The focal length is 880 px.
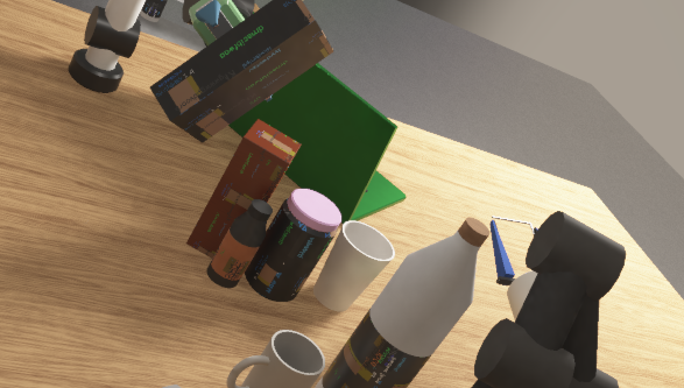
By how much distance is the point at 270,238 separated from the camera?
1166mm

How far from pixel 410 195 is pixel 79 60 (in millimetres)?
669

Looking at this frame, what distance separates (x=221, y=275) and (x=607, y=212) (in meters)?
1.345

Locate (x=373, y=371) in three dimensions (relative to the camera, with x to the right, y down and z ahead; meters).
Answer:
(0.035, 0.199, 0.987)

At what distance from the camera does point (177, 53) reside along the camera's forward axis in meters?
1.695

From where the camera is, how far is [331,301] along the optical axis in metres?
1.245

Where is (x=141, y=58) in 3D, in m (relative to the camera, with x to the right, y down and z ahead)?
(-0.365, -0.246, 1.596)

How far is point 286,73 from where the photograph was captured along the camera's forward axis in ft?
2.980

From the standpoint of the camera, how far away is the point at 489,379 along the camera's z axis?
1.037m

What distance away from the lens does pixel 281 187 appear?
147.2cm

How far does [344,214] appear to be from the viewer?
146.5 centimetres

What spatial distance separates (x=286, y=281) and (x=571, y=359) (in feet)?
1.239

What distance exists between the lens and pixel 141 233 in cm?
117.1

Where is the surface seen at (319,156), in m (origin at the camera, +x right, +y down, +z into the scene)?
(-0.037, -0.061, 1.449)

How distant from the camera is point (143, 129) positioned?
1.395 meters

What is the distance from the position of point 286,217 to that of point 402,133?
84.8cm
